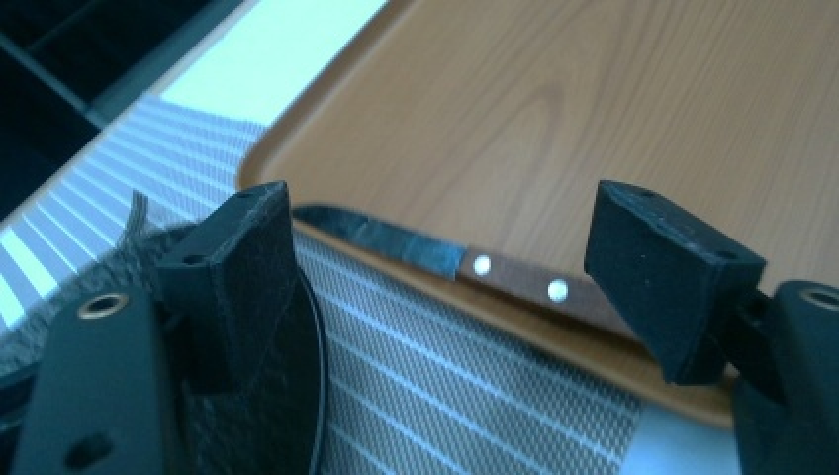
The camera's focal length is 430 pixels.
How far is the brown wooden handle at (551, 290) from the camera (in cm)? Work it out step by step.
Actual size ≈ 1.1 cm
Opposite edges: (546, 307), (558, 273)
Size in pixels = √((558 − 546)² + (307 − 273)²) = 36 px
Depth = focal length × actual size / size in pixels = 430 × 1.1 / 36 = 13.1 cm
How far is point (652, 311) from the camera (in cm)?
8.7
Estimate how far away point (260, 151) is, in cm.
24.5
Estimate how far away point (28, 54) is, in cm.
122.6
